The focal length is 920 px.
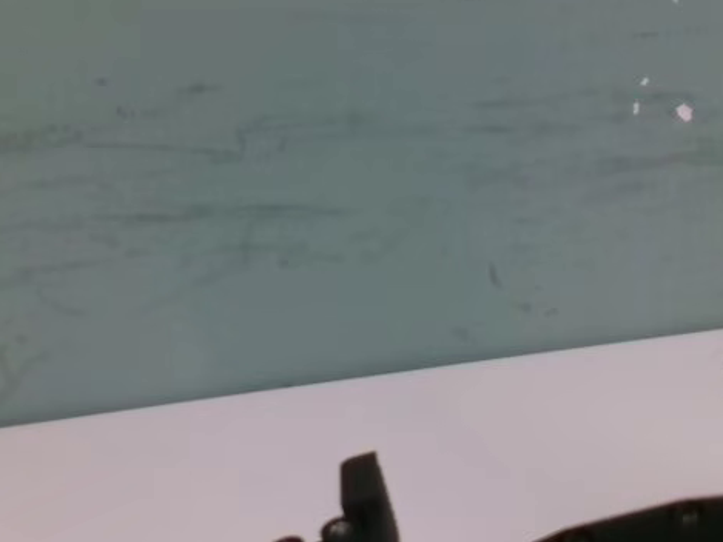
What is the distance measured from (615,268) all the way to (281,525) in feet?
0.788

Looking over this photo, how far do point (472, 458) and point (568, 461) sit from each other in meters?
0.040

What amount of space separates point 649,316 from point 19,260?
33.3 centimetres

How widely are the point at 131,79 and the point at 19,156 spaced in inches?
2.56

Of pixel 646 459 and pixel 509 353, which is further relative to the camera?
pixel 509 353

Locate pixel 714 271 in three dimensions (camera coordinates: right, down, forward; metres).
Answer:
(0.192, 0.000, 0.511)

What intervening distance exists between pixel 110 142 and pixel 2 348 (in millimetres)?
120

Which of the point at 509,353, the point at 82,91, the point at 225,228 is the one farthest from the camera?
the point at 509,353

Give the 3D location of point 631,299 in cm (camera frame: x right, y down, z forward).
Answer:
(14.7, 1.6, 50.9)

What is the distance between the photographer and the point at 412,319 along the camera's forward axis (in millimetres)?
494

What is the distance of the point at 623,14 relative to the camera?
0.464 m

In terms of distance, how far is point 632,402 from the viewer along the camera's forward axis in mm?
444

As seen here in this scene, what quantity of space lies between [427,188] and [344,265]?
59mm

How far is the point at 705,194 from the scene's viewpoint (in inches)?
19.59

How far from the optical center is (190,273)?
0.469m

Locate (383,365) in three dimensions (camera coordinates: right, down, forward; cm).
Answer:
(1.2, 5.1, 50.0)

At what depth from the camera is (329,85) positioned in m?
0.452

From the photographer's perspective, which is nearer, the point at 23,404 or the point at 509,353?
the point at 23,404

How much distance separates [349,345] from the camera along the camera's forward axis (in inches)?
19.43

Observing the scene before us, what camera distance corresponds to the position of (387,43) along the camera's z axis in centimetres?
45.0

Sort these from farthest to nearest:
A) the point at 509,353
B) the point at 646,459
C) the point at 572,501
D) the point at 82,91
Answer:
the point at 509,353, the point at 82,91, the point at 646,459, the point at 572,501

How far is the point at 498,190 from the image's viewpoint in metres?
0.480

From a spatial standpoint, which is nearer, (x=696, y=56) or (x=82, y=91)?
(x=82, y=91)
